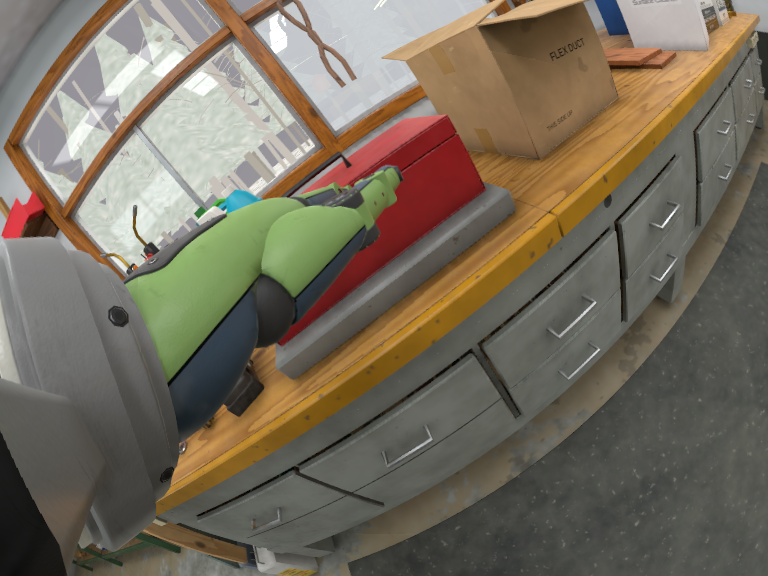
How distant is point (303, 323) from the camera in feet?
1.501

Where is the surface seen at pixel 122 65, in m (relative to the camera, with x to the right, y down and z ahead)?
(-6.924, -5.891, 4.664)

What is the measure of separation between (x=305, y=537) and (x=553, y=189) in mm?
1047

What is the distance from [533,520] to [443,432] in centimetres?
51.0

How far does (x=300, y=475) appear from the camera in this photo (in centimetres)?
53.3

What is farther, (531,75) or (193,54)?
(193,54)

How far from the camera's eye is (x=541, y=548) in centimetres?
58.7

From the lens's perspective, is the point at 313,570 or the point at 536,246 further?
the point at 313,570

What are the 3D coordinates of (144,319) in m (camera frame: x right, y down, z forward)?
(-0.046, 0.006, 0.047)

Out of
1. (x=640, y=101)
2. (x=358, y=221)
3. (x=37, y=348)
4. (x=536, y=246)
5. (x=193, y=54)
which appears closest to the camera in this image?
(x=37, y=348)

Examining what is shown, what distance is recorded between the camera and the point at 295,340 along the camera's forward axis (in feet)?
1.496

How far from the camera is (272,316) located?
77 mm

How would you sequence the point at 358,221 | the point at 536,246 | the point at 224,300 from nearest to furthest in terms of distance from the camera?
the point at 224,300 < the point at 358,221 < the point at 536,246

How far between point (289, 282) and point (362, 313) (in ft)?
1.174

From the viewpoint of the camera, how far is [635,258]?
1.773 ft

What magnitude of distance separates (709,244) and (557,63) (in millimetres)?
1139

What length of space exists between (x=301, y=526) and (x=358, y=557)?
418 mm

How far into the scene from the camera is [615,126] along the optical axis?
1.427 ft

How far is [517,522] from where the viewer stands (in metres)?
0.688

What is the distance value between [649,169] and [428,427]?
71.0 cm

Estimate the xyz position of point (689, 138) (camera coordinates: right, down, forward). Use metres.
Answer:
(0.811, -0.397, 0.475)

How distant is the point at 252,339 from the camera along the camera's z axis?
0.228ft

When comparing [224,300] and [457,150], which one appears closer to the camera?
[224,300]
